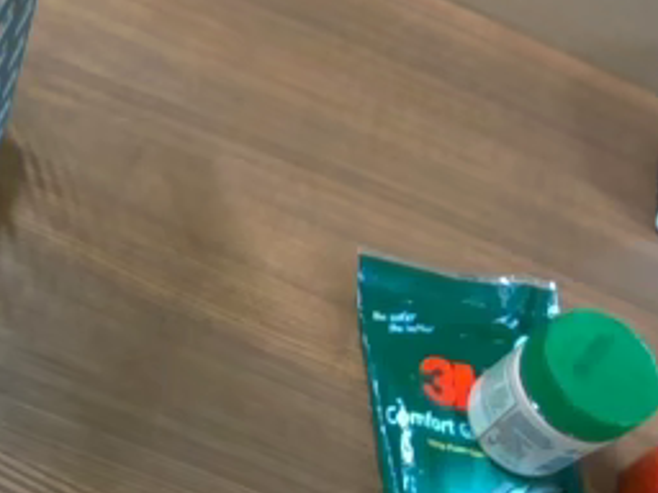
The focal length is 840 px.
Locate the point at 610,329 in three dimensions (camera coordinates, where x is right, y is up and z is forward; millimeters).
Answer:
(143, -45, 468)

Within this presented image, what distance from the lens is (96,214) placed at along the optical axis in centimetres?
49.6

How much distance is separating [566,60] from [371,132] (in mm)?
222

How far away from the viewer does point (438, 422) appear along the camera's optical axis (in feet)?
1.608

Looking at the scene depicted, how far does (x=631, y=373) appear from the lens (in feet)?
1.501

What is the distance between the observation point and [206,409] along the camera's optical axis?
45.5 cm

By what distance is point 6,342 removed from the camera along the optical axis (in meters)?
0.430

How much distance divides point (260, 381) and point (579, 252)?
0.885 ft

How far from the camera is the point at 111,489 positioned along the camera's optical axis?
1.347ft

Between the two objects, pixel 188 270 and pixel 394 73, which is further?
pixel 394 73

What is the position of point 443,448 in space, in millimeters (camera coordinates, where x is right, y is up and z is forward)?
(62, -114, 483)

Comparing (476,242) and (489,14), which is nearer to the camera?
(476,242)

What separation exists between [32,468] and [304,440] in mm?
152

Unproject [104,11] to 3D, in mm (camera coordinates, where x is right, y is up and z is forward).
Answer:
(-162, 170, 592)

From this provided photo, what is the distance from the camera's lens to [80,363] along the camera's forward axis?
0.441 m

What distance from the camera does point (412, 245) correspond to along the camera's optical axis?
57.7cm

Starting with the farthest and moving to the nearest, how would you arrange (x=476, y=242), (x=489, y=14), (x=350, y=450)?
1. (x=489, y=14)
2. (x=476, y=242)
3. (x=350, y=450)

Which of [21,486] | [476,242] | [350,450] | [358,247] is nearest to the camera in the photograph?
[21,486]

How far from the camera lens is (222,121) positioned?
1.883 feet

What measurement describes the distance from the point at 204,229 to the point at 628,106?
0.401 meters

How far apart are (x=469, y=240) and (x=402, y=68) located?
157 millimetres

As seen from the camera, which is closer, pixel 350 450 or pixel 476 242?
pixel 350 450

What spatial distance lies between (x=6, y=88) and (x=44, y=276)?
0.375 feet
